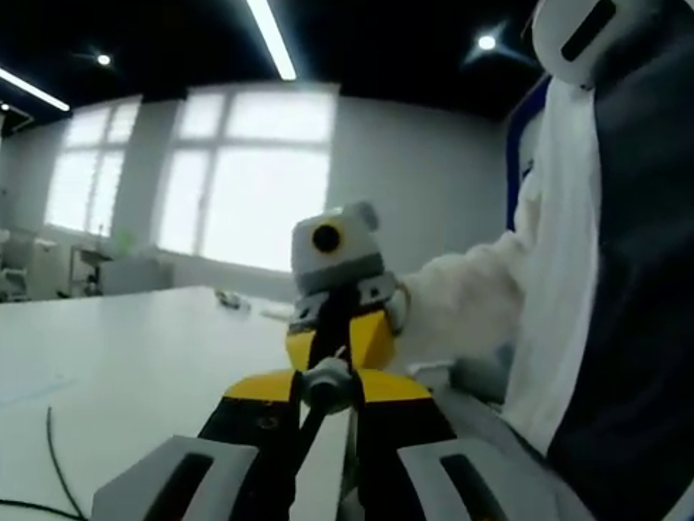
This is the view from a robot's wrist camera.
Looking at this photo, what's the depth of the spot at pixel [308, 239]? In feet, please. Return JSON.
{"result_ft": 0.8}
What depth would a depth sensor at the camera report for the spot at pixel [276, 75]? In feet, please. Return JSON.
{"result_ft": 8.1}
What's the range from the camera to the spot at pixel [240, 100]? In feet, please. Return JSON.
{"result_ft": 8.2}
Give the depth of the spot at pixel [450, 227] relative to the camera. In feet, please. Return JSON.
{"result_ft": 7.9}
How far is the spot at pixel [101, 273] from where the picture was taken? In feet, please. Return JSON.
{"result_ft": 3.7}
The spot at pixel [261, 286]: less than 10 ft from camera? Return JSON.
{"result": true}
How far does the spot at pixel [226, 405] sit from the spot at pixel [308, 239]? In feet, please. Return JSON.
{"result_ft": 0.6}
